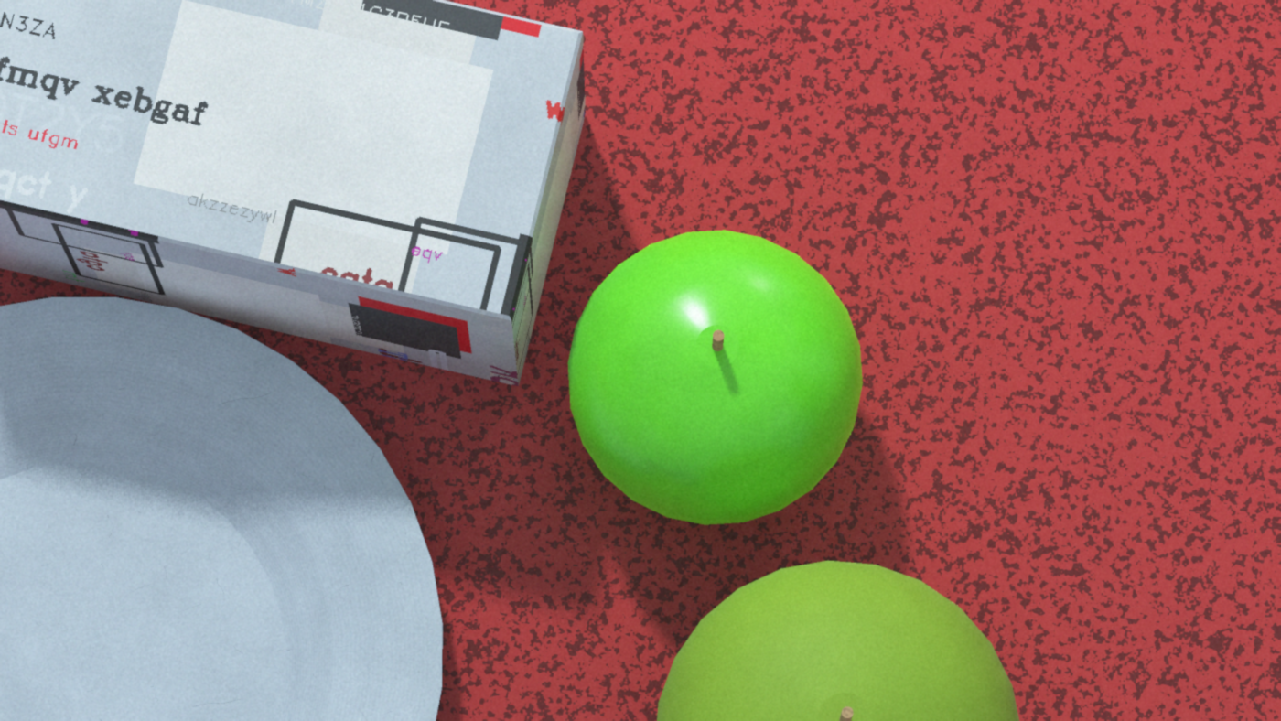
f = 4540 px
* **true distance the point at [1242, 296] to the point at [490, 43]:** 19.2 cm.
* **estimated 3D distance, the point at [855, 380] to the point at [54, 681]:** 19.7 cm.
* **the point at [54, 681] depth from viewpoint:** 104.4 cm.
* **depth of the point at [855, 380]:** 102.1 cm.
